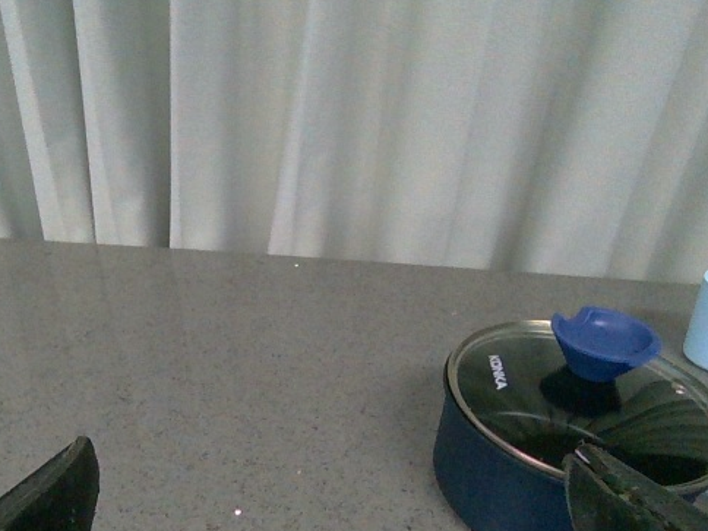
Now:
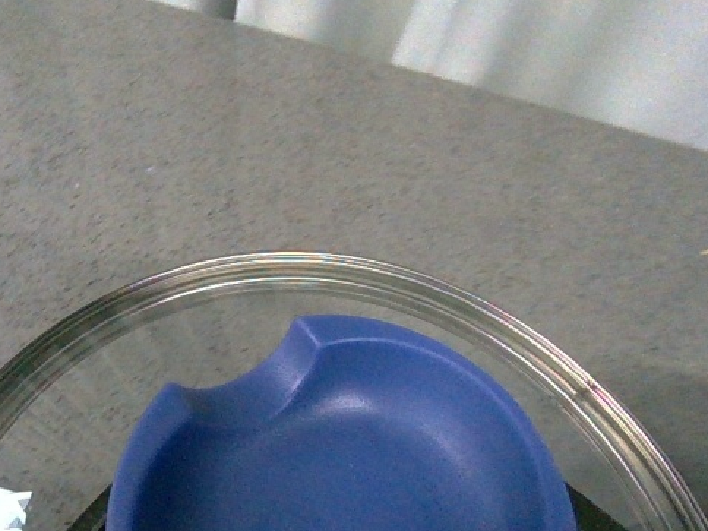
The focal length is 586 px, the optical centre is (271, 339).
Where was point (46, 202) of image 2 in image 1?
[92, 355]
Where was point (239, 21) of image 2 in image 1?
[171, 247]
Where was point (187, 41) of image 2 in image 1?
[143, 263]
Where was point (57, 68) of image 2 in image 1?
[71, 290]
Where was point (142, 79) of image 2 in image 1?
[123, 287]
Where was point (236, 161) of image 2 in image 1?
[191, 318]
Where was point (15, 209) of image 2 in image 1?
[76, 362]
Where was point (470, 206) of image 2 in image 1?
[325, 316]
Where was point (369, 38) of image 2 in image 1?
[250, 242]
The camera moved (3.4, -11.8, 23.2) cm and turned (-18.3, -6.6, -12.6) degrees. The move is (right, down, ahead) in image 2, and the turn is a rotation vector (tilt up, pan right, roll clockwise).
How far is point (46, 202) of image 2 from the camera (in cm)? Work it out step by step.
Same point in image 1: (92, 355)
Lens distortion: small
Corrected for the turn = (92, 355) rotated by (18.3, 6.6, 12.6) degrees = (178, 132)
Disparity in x = 178 - 46 = 132 px
Pixels from centre = 178 - 271 = -93 px
Depth = (focal length × move right - pixels from centre × move ahead) / disparity = (586 × 3.4 - (-93) × 23.2) / 132 = (1992.4 - (-2157.6)) / 132 = 4150 / 132 = 31.4 cm
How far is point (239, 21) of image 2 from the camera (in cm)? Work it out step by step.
Same point in image 1: (171, 247)
Lens distortion: small
Corrected for the turn = (171, 247) rotated by (18.3, 6.6, 12.6) degrees = (279, 26)
Disparity in x = 279 - 239 = 40 px
Pixels from centre = 279 - 271 = 8 px
Depth = (focal length × move right - pixels from centre × move ahead) / disparity = (586 × 3.4 - 8 × 23.2) / 40 = (1992.4 - 185.6) / 40 = 1806.8 / 40 = 45.2 cm
